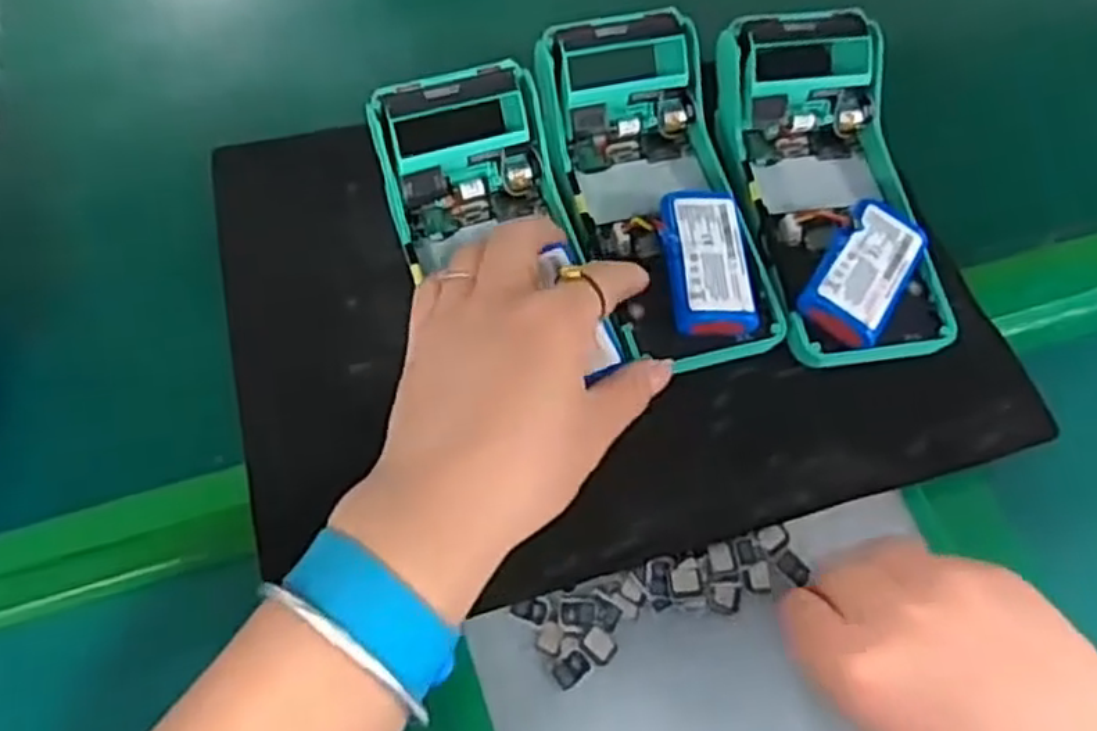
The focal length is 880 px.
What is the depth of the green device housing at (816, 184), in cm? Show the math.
Edges: (780, 15), (872, 364)
Real size: about 17.0 cm
Apparent size = sqrt((872 - 780)^2 + (364 - 15)^2) = 361 px
Distance = focal length * real size / apparent size = 880 * 17.0 / 361 = 41.4 cm
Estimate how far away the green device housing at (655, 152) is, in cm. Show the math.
Edges: (601, 17), (710, 367)
Real size: about 17.3 cm
Apparent size = sqrt((710 - 601)^2 + (367 - 17)^2) = 367 px
Distance = focal length * real size / apparent size = 880 * 17.3 / 367 = 41.5 cm
